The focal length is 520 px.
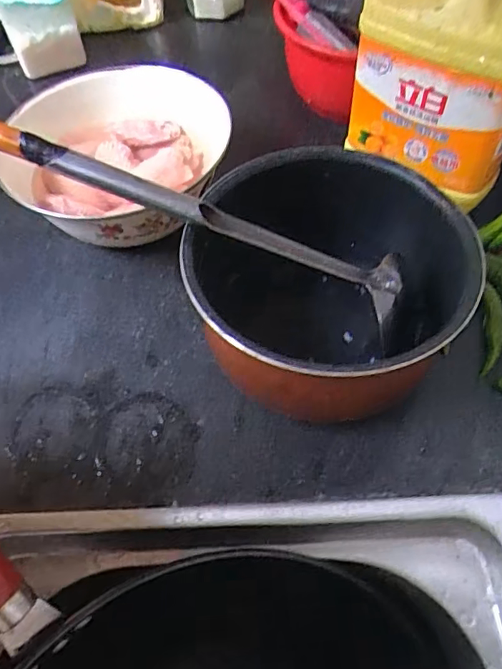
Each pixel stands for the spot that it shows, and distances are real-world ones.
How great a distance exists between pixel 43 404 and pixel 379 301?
278 mm

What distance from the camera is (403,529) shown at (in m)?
0.371

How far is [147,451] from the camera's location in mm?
409

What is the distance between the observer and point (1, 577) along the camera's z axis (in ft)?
0.942

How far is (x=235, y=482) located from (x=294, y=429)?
60 mm

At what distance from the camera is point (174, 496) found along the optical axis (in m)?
0.388

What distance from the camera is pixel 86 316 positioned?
479 millimetres

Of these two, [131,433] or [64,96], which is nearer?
[131,433]

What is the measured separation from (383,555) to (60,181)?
1.393 feet

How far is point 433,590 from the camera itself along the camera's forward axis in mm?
361

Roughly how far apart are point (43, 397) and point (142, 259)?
16.3 centimetres

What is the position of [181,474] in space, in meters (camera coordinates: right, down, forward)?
(-0.053, 0.107, 0.398)

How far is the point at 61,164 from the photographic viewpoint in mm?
369

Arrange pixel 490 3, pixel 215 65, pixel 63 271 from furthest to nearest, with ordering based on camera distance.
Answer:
pixel 215 65
pixel 63 271
pixel 490 3

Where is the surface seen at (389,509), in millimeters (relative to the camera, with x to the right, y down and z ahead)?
(96, 122, 366)

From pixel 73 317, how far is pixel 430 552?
35.2 centimetres

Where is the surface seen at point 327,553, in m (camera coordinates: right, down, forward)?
(0.055, 0.158, 0.377)

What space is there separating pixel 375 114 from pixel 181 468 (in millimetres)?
351

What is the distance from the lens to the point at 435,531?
0.369 metres

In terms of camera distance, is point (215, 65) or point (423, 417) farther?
point (215, 65)

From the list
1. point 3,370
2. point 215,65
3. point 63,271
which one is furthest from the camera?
point 215,65

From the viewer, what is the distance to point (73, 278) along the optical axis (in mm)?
506

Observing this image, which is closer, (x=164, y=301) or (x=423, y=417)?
(x=423, y=417)
